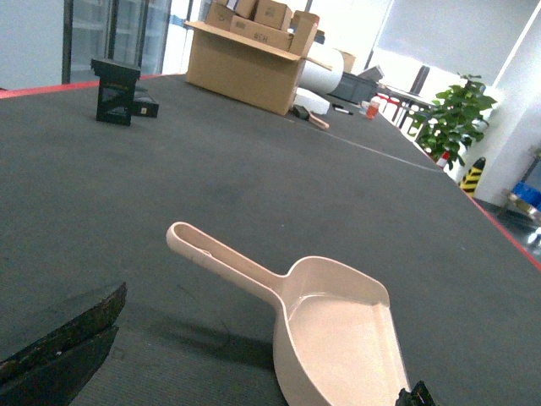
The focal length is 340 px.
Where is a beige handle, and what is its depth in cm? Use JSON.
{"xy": [188, 241], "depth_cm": 35.8}
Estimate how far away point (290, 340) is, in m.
0.303
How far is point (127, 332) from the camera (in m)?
0.316
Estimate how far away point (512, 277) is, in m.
0.783
